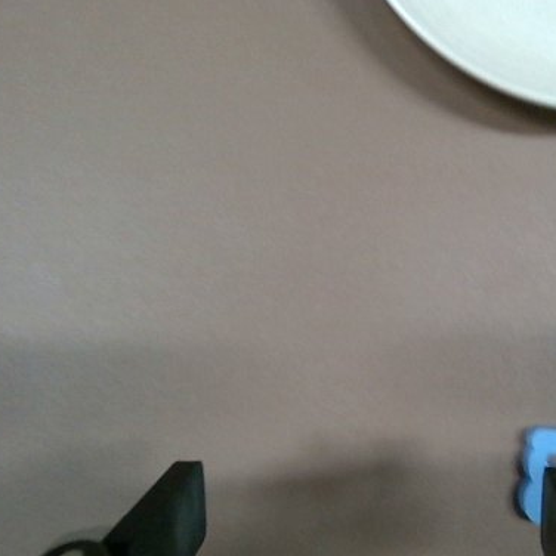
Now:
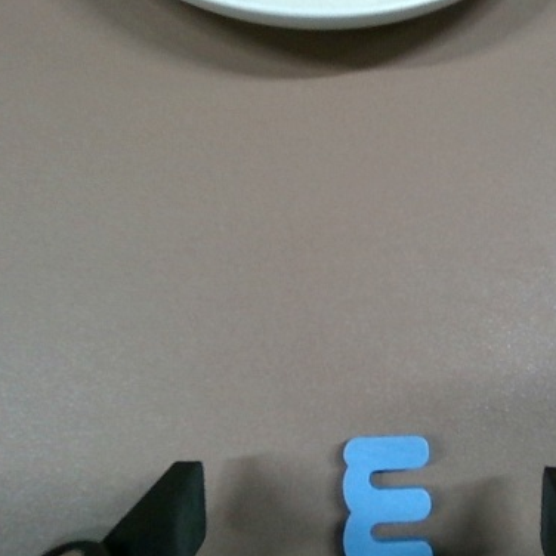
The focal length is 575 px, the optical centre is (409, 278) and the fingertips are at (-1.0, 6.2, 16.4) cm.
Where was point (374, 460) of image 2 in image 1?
[551, 446]
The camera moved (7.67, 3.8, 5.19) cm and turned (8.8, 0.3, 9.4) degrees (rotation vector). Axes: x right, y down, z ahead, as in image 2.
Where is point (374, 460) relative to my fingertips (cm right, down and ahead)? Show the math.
Same point in image 1: (551, 446)
Lens distortion: small
With the camera's turn undone = (551, 446) rotated by (-8.8, -0.3, -9.4) degrees = (590, 519)
Disparity in x = 590 - 374 = 216 px
Pixels from centre = 590 - 409 = 181 px
Depth = (focal length * move right - pixels from centre * move ahead) / disparity = (575 * 7.67 - 181 * 5.19) / 216 = (4410.25 - 939.39) / 216 = 3470.86 / 216 = 16.1 cm
Right of the camera = (x - centre x) * depth / focal length = (374 - 409) * 16.1 / 575 = -1.0 cm
Down from the camera = (y - centre y) * depth / focal length = (460 - 278) * 16.1 / 575 = 5.1 cm
From the fingertips = (right, down, depth) - fingertips = (-1.0, 5.1, 16.1) - (-1.0, 6.2, 16.4) = (0.0, -1.1, -0.3) cm
Would the fingertips close on that exact spot? maybe
